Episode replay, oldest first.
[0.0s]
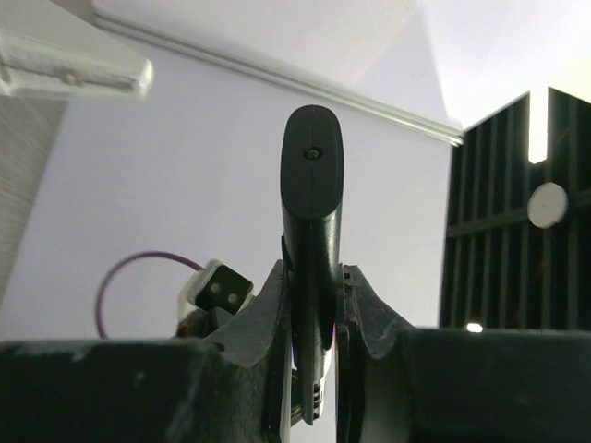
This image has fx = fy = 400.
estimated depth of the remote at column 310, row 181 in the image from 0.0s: 8.9 centimeters
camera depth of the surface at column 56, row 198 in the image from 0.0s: 80.7 centimeters
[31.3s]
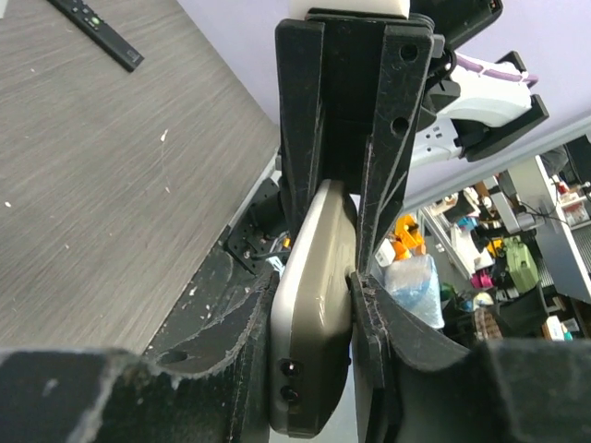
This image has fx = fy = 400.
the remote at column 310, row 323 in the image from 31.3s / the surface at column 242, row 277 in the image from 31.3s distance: 49.6 centimeters
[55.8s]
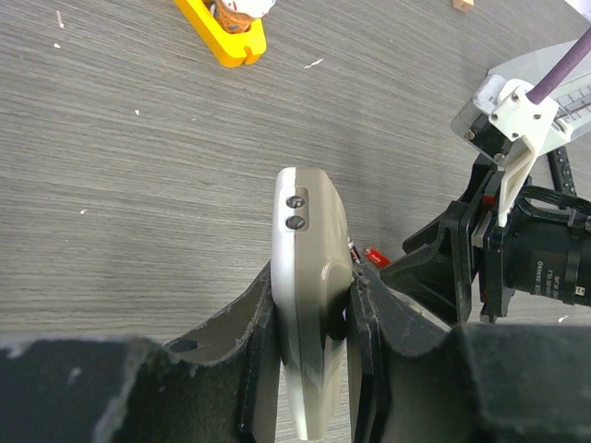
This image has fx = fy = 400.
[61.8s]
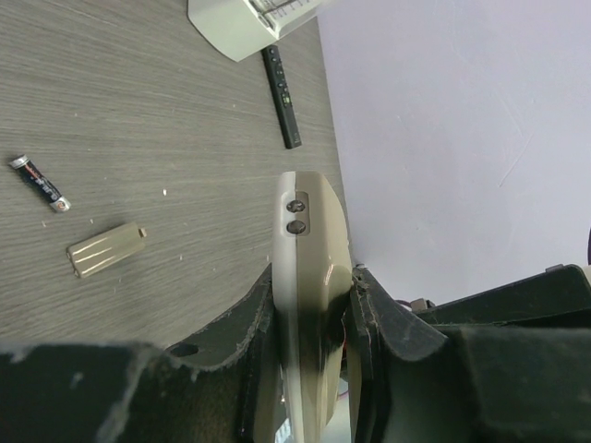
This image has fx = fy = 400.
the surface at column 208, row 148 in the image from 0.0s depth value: 91.3 centimeters
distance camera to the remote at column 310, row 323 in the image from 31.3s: 10.3 centimeters
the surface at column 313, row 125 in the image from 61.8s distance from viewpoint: 72.7 centimeters
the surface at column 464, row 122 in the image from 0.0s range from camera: 100.3 centimeters
